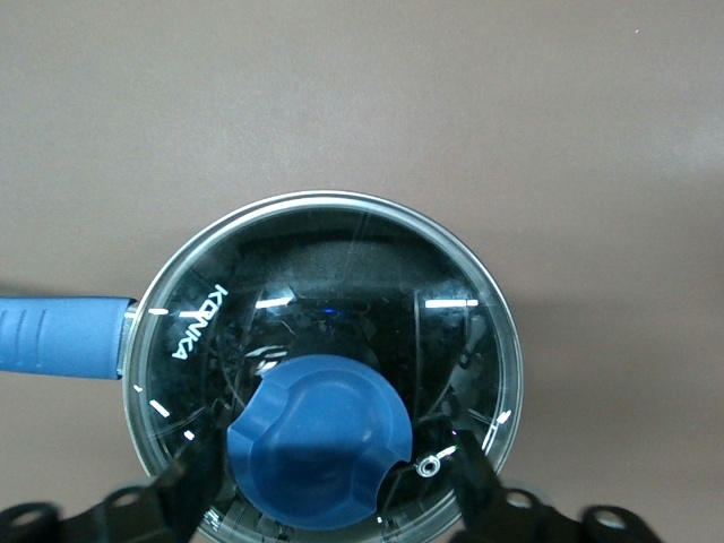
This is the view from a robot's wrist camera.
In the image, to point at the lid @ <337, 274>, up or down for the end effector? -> up
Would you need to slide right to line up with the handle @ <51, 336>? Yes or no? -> no
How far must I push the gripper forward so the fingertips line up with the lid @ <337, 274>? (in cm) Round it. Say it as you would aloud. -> two centimetres
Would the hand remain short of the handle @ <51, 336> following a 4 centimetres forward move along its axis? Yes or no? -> no
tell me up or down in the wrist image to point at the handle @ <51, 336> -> up
